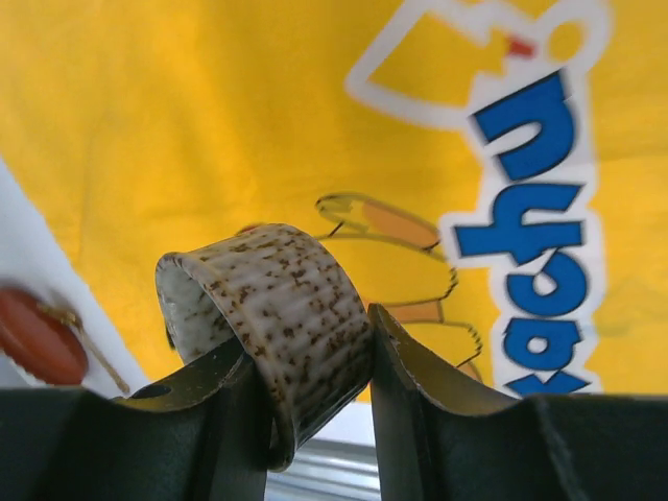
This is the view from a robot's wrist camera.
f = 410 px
How far from the camera would you say pixel (500,313) is? Use cm. Answer in JSON.
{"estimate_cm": 26.2}
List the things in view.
A speckled cup-like object, dark gripper fingers, a yellow printed surface with blue letters, and a reddish rounded object with a stem-like piece.
Find the distance between pixel (207,253) and the tilted speckled cup at (277,297). Use cm. Answer in JSON.
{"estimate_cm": 2.5}
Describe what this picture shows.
A dark gripper holds a speckled white and brown cup-like object over a yellow surface printed with a cartoon outline and blue lettering, with a reddish object off to the left.
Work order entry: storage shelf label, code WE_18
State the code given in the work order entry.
WE_18
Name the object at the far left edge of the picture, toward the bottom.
It is a blurry, reddish-brown rounded object with a thin, brownish stem-like piece.
